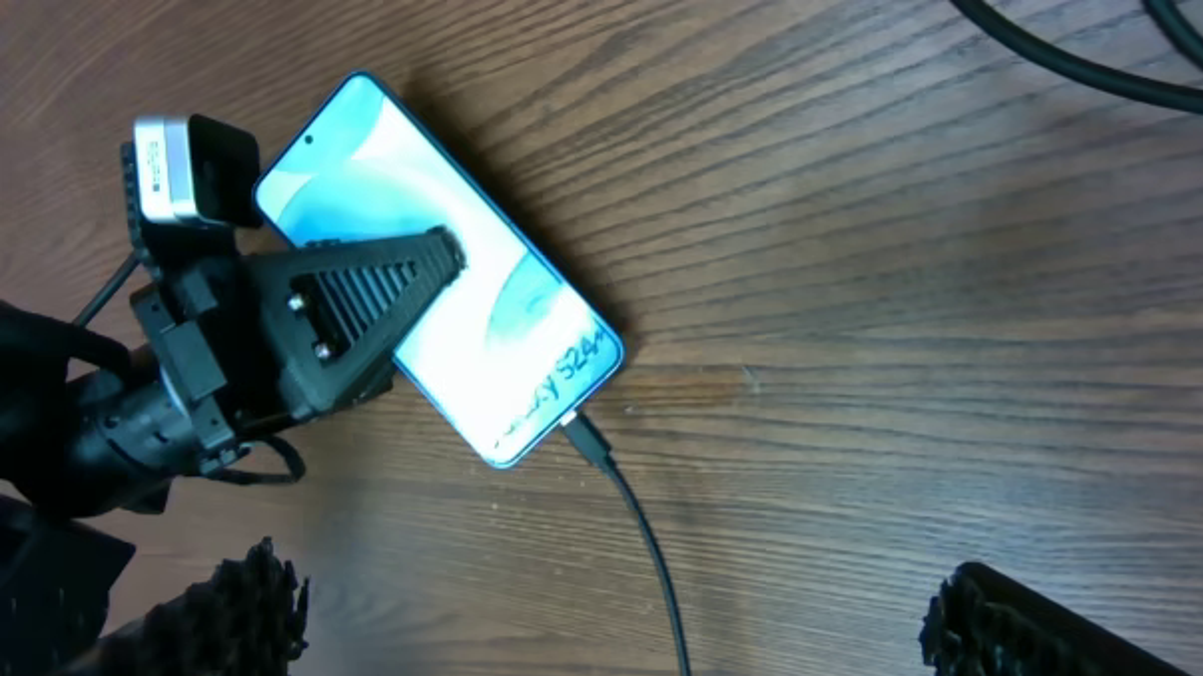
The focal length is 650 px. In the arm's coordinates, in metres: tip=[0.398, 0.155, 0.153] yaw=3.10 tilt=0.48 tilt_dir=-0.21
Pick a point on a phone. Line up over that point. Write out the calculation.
Phone: pixel (511, 349)
Where the gripper would land: (840, 316)
Offset right in the image ≈ -0.122 m
Offset up in the image ≈ -0.024 m
Image right, in the arm's axes = (cos(yaw), sin(yaw)) = (cos(3.10), sin(3.10)) = (-0.999, 0.042)
Image up, in the arm's axes = (-sin(yaw), cos(yaw)) = (-0.042, -0.999)
Move = offset right × image right + offset up × image up = -0.122 × (-0.999, 0.042) + (-0.024) × (-0.042, -0.999) = (0.123, 0.019) m
New position = tip + move = (0.398, 0.155) + (0.123, 0.019) = (0.521, 0.174) m
Distance to move = √(0.123² + 0.019²) = 0.124 m
Lined up before moving (within 0.02 m)? 0.124 ≥ 0.02, so no
